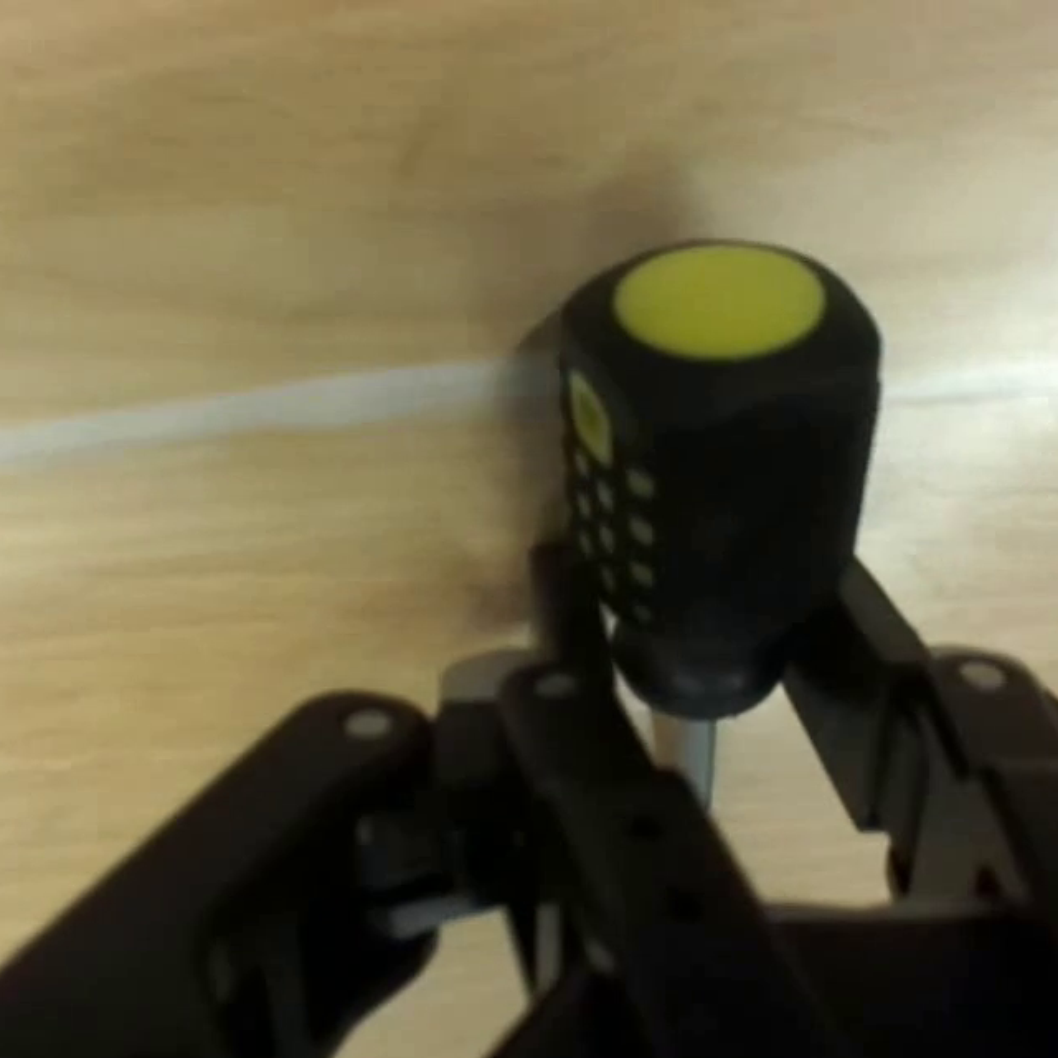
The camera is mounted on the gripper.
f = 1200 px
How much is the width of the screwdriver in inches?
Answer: 1.3 in wide.
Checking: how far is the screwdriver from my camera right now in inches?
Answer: The depth is 4.9 in.
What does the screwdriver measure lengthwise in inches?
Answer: 2.3 in end to end.
